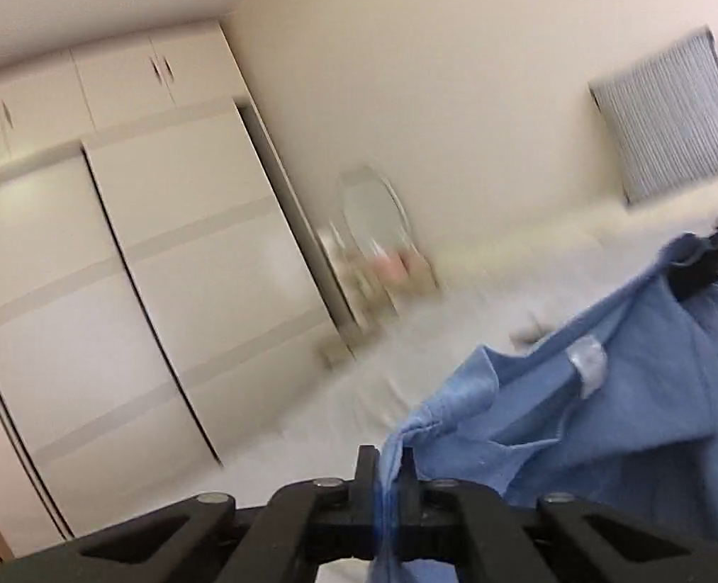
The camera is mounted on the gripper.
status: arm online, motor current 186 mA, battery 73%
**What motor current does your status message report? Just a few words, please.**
186 mA

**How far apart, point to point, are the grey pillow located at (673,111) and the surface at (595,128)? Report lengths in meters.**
0.31 meters.

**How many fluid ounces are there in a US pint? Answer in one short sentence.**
There are 16 US fluid ounces in a US pint.

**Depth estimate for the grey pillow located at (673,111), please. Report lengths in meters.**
1.16 meters.

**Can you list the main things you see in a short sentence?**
I see a blue garment held by a black gripper, a bed with pale bedding, a striped grey cushion, a mirror and a large white wardrobe.

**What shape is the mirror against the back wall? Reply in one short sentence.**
The mirror looks oval.

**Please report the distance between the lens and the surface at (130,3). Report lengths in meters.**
2.23 meters.

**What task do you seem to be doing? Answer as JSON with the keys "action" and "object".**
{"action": "handling fabric", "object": "blue garment"}

